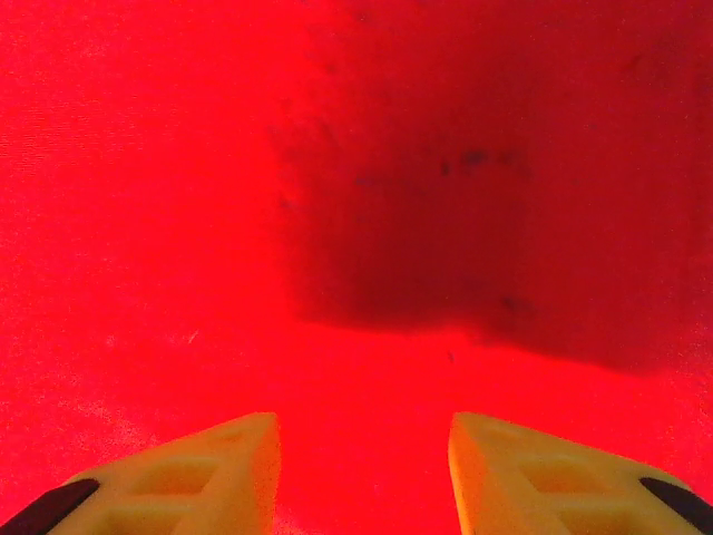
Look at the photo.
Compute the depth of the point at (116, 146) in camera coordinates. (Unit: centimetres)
Its depth is about 11 centimetres.
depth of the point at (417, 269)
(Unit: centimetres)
Estimated at 11 centimetres.
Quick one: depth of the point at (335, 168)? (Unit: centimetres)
About 11 centimetres.
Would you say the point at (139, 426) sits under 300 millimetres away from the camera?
Yes.
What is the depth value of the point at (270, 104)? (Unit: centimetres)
That's 11 centimetres.
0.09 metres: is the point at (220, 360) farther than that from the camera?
Yes.
